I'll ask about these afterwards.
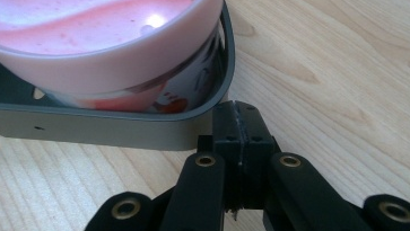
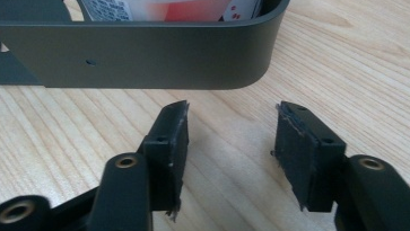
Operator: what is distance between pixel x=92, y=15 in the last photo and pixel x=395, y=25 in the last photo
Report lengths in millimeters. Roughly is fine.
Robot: Roughly 174mm.
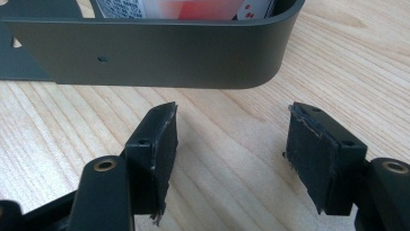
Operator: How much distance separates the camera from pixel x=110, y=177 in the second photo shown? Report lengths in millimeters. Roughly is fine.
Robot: I'd say 62mm.
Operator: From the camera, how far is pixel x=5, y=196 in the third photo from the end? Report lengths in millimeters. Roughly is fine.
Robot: It's roughly 122mm from the lens.
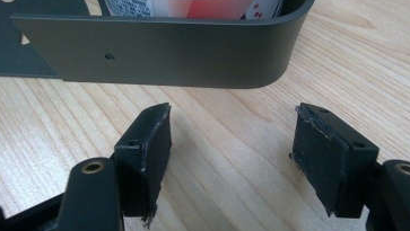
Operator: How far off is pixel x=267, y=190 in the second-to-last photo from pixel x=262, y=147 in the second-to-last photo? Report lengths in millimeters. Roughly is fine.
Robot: The distance is about 19mm.
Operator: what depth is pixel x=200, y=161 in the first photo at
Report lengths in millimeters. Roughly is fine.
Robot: The camera is 74mm from pixel x=200, y=161 in the first photo.
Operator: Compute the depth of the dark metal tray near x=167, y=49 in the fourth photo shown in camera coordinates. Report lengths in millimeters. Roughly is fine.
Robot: The depth is 103mm.
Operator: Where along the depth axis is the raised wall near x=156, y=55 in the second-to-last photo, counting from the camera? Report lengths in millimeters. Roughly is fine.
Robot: 106mm from the camera.
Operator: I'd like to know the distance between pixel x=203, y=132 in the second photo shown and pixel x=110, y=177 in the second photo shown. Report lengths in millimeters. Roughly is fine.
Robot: approx 58mm
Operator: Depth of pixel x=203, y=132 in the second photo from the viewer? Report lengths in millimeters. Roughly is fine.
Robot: About 115mm.
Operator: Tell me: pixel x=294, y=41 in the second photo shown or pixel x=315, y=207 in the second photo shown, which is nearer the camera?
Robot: That would be pixel x=315, y=207 in the second photo shown.
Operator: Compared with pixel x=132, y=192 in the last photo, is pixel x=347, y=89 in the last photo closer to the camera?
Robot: No
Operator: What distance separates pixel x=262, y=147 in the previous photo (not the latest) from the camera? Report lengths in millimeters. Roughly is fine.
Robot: 109mm, roughly.
